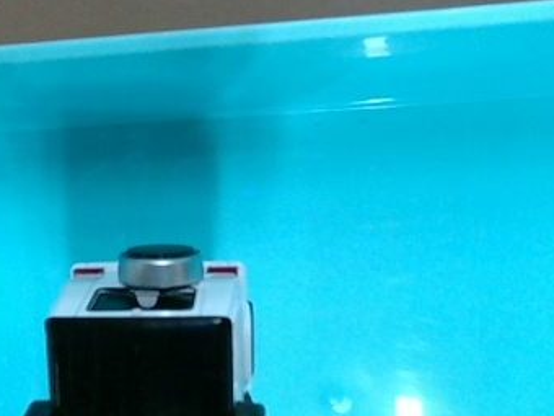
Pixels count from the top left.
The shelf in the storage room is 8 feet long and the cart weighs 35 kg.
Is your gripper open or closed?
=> I can't tell, because no pair of fingers is clearly visible in this view.
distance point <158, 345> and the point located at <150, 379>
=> The distance of point <158, 345> from the point located at <150, 379> is about 0.8cm.
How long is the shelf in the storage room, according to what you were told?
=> The shelf is 8 feet long.
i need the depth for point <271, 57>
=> In camera coordinates, point <271, 57> has a depth of 13.5cm.
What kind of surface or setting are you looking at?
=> A smooth, bright blue bin or tray
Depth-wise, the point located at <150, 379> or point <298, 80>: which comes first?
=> From the camera's viewpoint, the closer of the point located at <150, 379> and point <298, 80> is the point located at <150, 379>.
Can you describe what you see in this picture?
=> A white and black device with a round silver and black piece on it is at the lower left, in front of a shiny turquoise surface with a raised edge and a brown strip beyond it.
